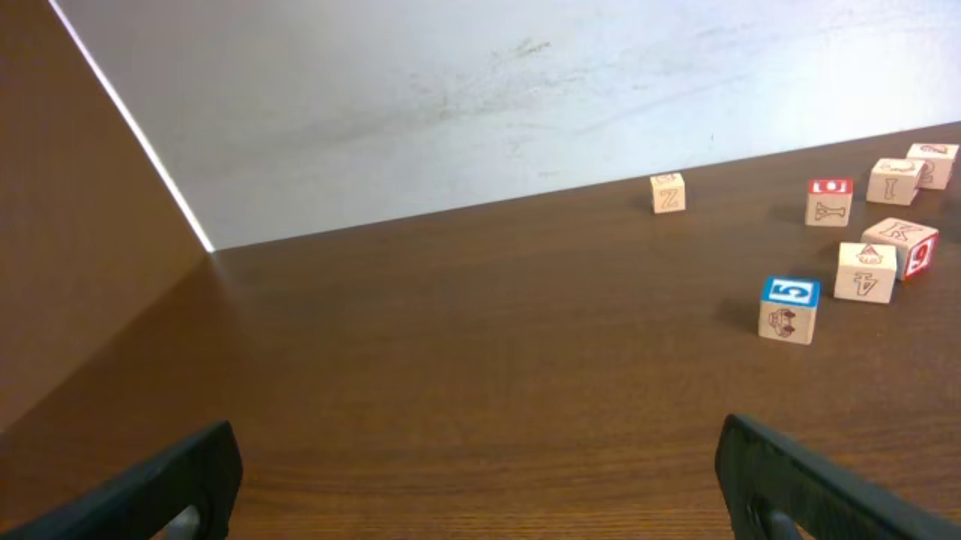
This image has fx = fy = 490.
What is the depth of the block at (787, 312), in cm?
31.6
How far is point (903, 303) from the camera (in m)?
0.317
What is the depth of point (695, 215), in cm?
47.7
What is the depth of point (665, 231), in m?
0.463
